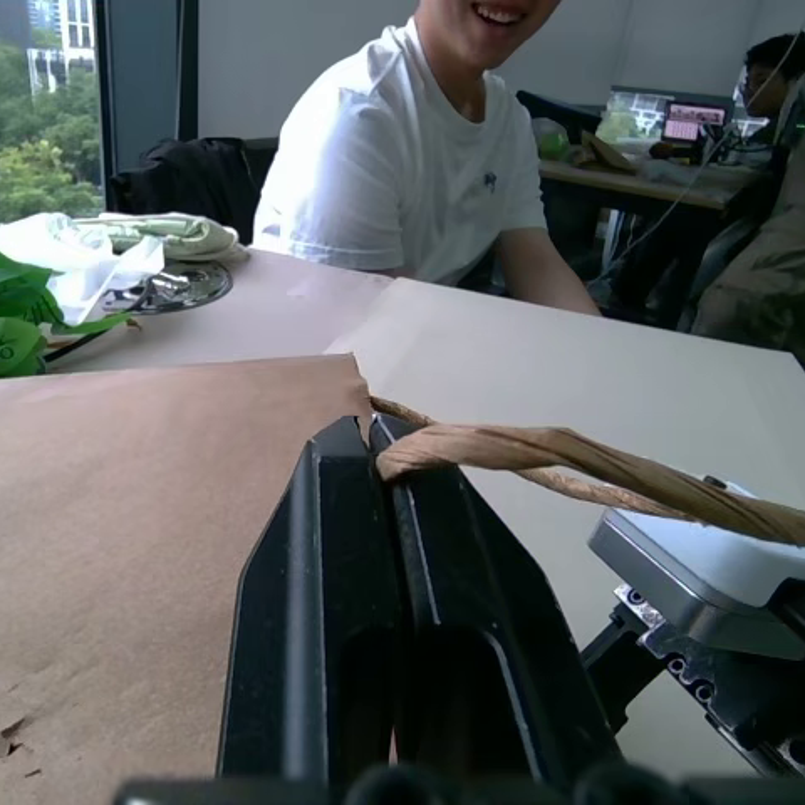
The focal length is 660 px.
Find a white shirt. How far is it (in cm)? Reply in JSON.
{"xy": [386, 183], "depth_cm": 82.4}
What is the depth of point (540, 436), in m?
0.074
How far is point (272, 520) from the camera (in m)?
0.073
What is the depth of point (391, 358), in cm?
54.1
